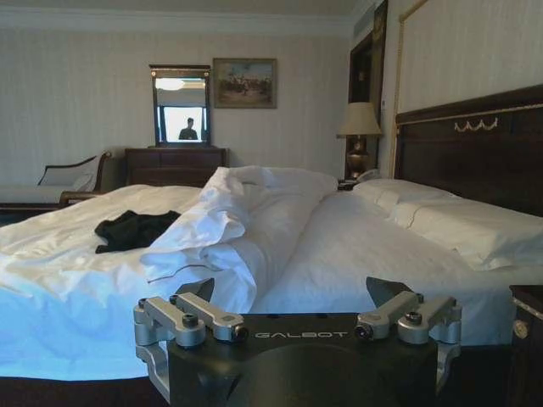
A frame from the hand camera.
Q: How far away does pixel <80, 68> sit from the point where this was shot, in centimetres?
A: 403.5 cm, roughly.
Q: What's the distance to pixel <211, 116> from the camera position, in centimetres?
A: It's roughly 422.9 cm from the lens.
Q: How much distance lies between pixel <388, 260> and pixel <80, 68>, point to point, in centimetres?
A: approx 443.3 cm
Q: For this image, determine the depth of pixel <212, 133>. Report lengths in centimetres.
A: I'd estimate 427.2 cm.
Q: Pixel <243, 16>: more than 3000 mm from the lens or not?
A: yes
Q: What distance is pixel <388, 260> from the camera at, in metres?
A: Roughly 1.069 m from the viewpoint.
